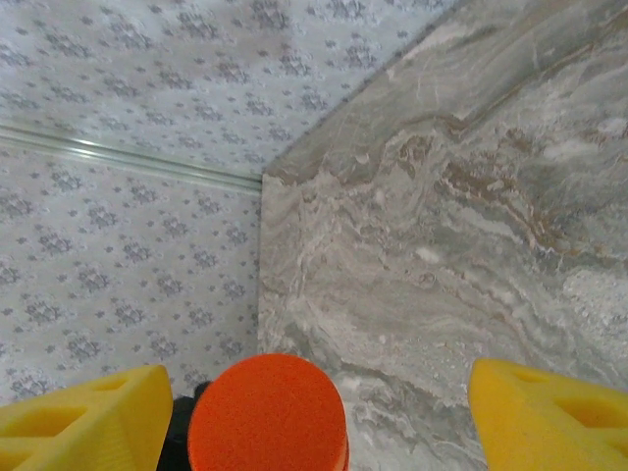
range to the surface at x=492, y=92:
35.7 centimetres
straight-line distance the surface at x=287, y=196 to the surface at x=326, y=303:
23.9 centimetres
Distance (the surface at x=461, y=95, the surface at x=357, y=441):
40.5 centimetres
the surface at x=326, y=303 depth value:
55.0 centimetres
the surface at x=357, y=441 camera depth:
45.4 centimetres
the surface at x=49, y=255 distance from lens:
64.7 centimetres
